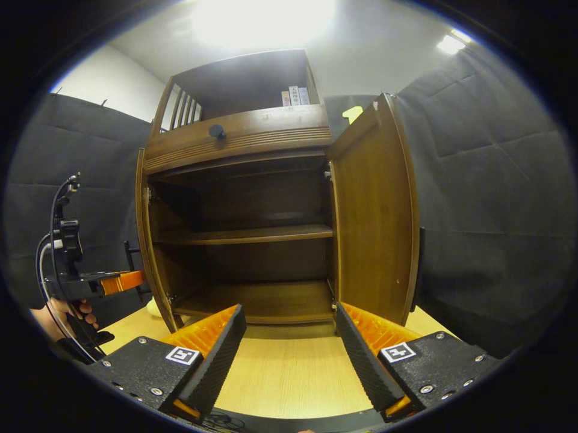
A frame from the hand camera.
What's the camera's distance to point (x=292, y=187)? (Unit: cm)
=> It's about 79 cm away.
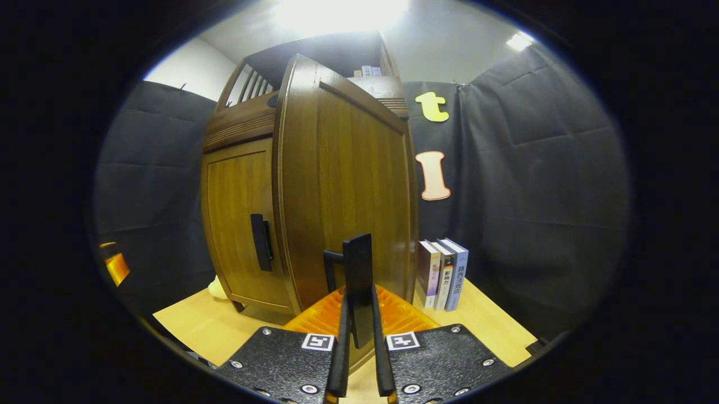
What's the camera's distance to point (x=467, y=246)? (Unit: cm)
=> It's about 89 cm away.
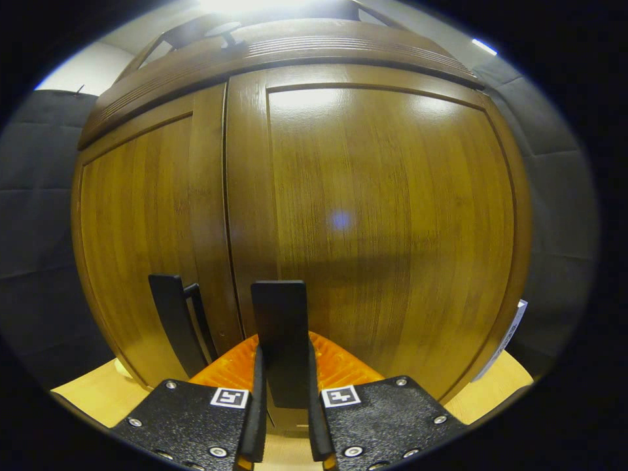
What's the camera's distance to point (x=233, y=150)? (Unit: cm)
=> It's about 14 cm away.
